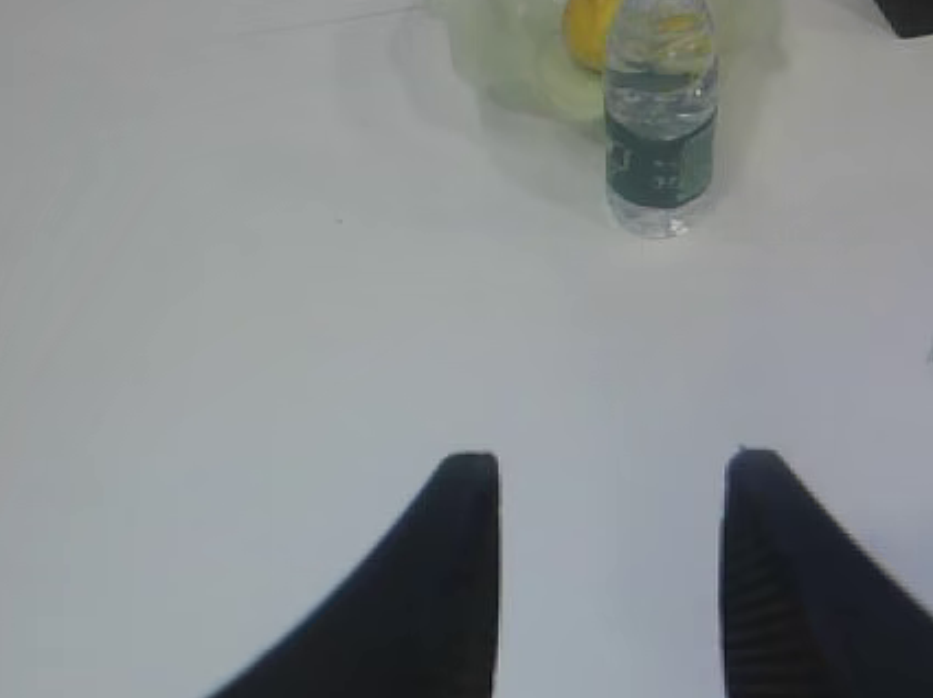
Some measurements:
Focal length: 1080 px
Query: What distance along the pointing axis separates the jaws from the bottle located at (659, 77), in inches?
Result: The approach depth from the fingertips to the bottle located at (659, 77) is about 16.4in.
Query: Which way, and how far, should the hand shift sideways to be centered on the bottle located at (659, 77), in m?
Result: To line the gripper up with the bottle located at (659, 77), it needs to move 0.029m to the right.
